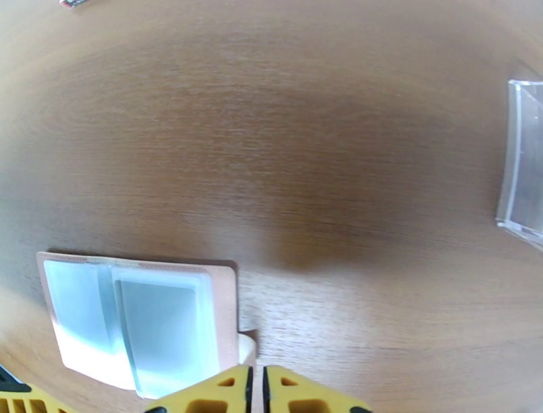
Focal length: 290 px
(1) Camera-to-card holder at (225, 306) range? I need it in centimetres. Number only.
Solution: 15.1
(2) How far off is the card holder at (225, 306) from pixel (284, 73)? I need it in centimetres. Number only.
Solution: 12.9
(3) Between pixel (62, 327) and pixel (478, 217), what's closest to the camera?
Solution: pixel (478, 217)
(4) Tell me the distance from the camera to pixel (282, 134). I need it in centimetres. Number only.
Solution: 13.9
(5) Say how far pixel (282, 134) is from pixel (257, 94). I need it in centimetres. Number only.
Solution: 2.5
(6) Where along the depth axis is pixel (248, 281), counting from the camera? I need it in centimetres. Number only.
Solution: 15.2
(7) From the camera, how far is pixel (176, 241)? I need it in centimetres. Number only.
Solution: 15.3
